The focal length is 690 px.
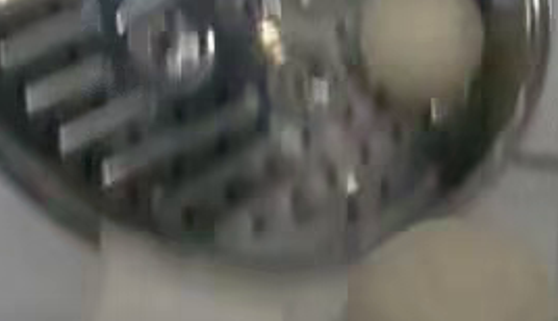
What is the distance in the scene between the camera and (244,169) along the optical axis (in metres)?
0.369

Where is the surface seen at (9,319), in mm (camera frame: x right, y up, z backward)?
(-165, -101, -467)

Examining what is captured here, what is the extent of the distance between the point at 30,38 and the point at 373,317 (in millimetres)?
218

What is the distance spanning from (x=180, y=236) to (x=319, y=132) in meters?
0.091

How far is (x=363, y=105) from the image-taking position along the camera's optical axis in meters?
0.386

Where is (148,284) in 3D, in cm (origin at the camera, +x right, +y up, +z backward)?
(-5.1, -5.1, -29.5)

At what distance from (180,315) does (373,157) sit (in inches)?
5.58

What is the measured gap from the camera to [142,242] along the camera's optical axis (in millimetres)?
296

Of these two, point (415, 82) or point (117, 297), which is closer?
point (117, 297)

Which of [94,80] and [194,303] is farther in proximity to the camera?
[94,80]

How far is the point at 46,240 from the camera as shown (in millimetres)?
480

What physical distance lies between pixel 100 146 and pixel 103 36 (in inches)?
2.16

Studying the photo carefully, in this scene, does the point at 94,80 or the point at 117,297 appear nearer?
the point at 117,297

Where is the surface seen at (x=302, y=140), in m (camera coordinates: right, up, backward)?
(0.014, 0.010, -0.377)

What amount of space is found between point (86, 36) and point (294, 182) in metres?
0.123

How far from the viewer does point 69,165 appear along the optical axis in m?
0.346

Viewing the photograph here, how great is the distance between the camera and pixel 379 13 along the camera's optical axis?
0.372m

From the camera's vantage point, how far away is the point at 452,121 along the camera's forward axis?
379 millimetres

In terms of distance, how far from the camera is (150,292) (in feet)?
0.968

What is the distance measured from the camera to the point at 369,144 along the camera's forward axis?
382 millimetres

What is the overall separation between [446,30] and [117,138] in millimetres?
175
